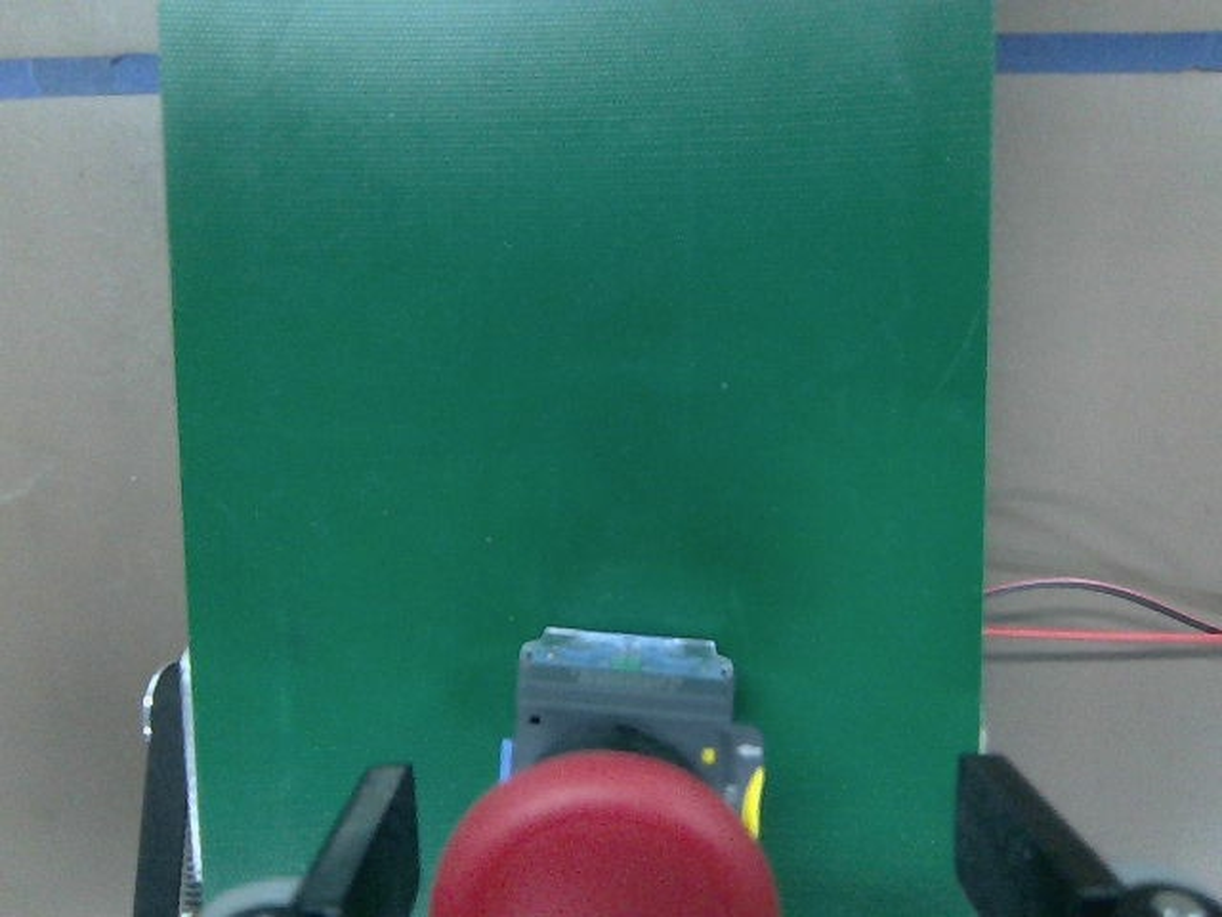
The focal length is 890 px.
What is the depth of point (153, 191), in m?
0.237
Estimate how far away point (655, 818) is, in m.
0.136
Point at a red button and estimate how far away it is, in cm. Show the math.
Position in the image: (596, 831)
Edges: (455, 833), (747, 833)
Span in the image = 747 - 455 = 292 px
Physical span ≈ 4.7 cm
Depth = focal length * physical span / span in the image = 890 * 4.7 / 292 = 14.3 cm
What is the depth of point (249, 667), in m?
0.168
